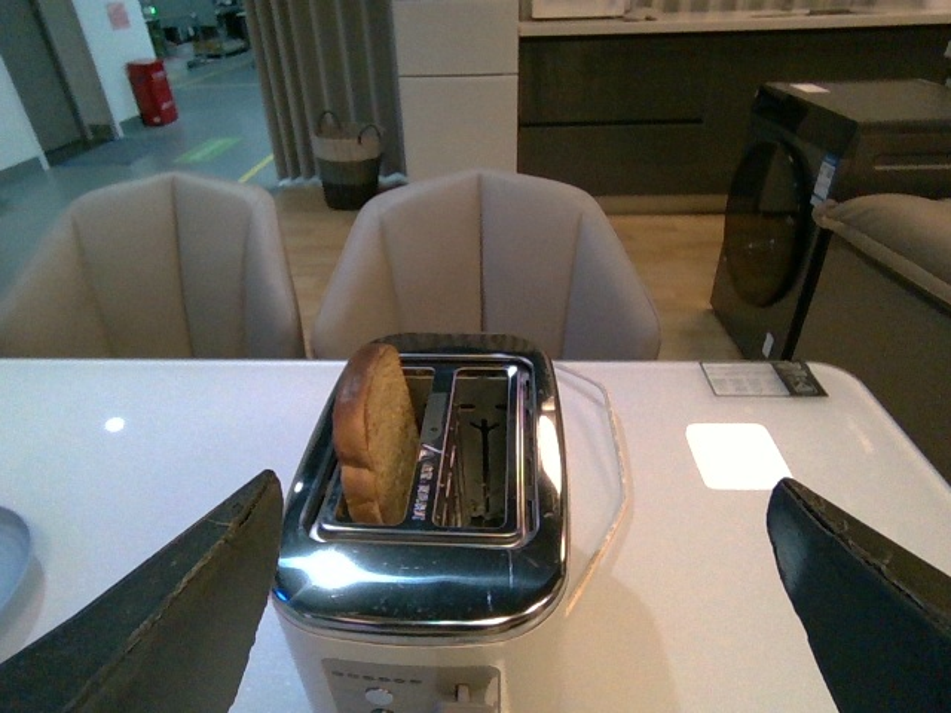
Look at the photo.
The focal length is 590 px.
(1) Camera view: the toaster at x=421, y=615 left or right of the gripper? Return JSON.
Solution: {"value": "left"}
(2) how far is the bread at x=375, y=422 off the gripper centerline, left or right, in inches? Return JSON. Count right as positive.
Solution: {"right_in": -2.5}
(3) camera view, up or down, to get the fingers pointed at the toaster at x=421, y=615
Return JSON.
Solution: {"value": "down"}
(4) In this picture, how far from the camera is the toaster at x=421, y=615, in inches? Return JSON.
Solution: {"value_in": 10.2}
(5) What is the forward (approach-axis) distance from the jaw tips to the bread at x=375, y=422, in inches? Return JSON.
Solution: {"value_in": 7.4}
